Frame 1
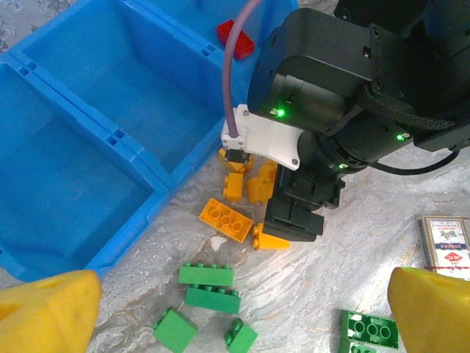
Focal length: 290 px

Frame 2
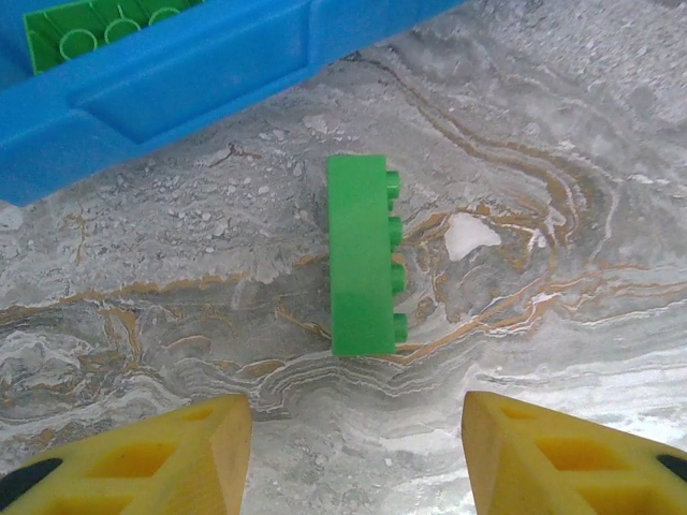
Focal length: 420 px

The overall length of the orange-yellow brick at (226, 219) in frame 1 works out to 65 millimetres.
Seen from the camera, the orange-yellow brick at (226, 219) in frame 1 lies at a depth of 376 millimetres.
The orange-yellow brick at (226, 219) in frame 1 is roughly 35 millimetres across.
